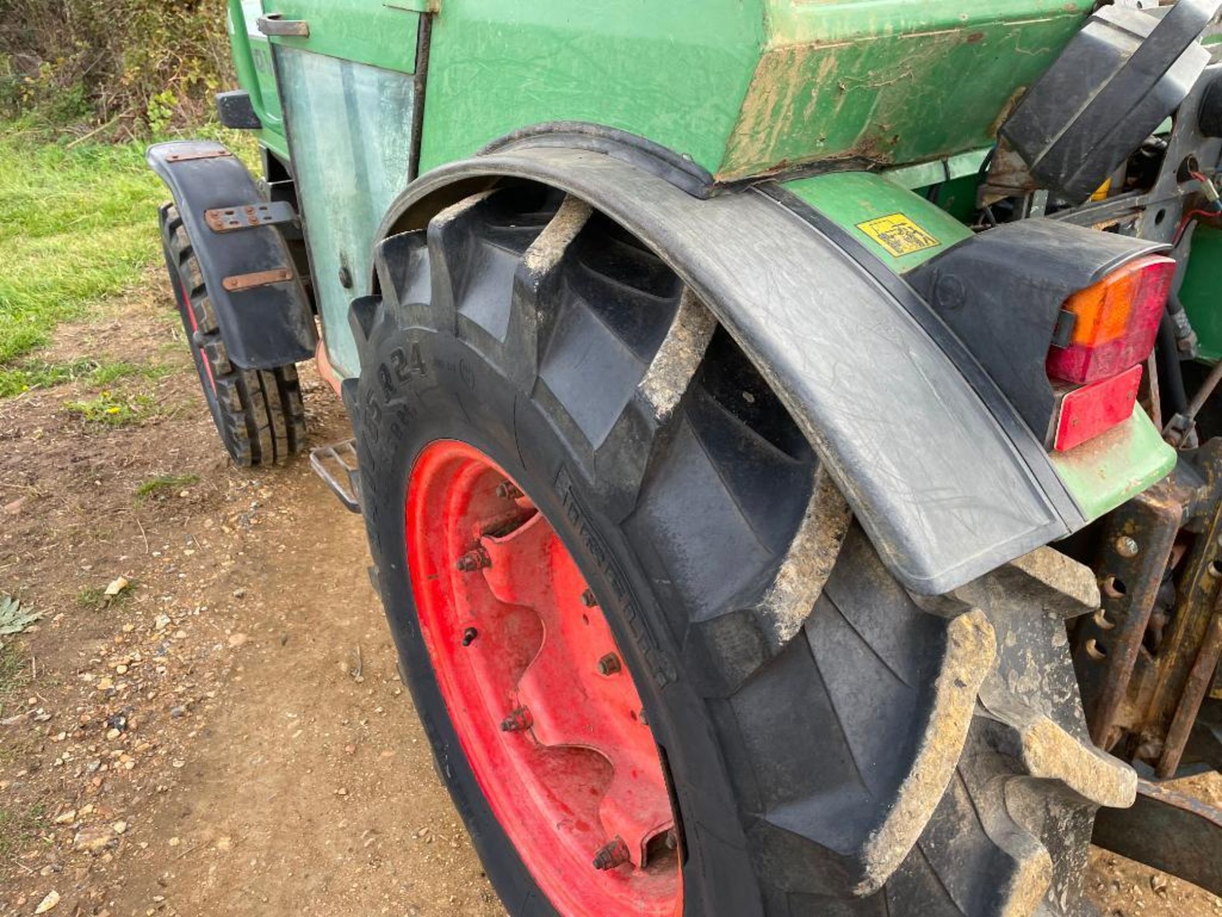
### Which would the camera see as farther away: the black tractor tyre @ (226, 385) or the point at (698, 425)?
The black tractor tyre @ (226, 385).

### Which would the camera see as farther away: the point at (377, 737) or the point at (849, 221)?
The point at (377, 737).

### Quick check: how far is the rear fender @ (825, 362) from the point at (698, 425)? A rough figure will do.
0.2 metres.

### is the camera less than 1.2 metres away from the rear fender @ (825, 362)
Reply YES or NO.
NO.

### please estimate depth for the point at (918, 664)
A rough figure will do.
1.7 metres.

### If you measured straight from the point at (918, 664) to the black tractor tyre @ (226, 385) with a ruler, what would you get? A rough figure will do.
2.5 metres.

